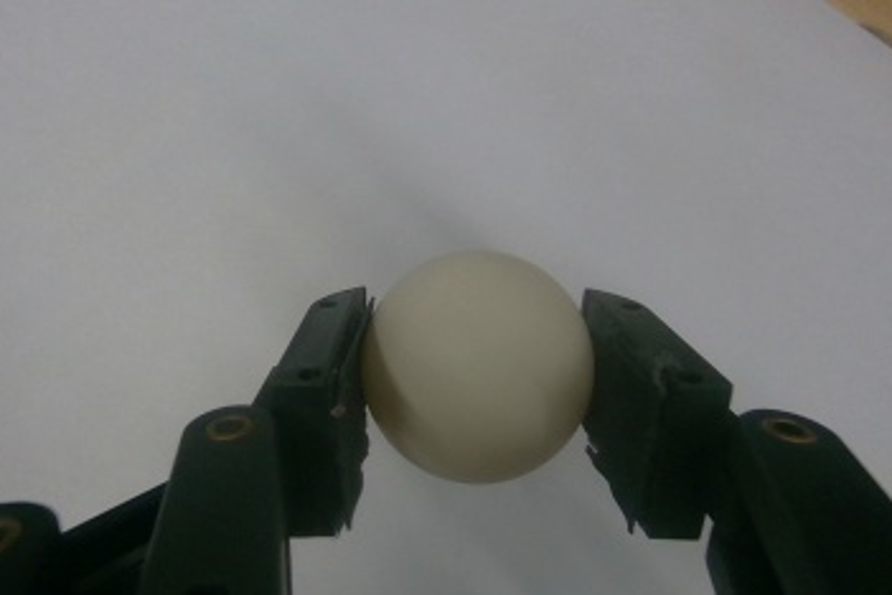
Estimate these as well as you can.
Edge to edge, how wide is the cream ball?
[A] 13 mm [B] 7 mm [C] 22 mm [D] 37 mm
D
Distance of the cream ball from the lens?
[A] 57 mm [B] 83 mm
B
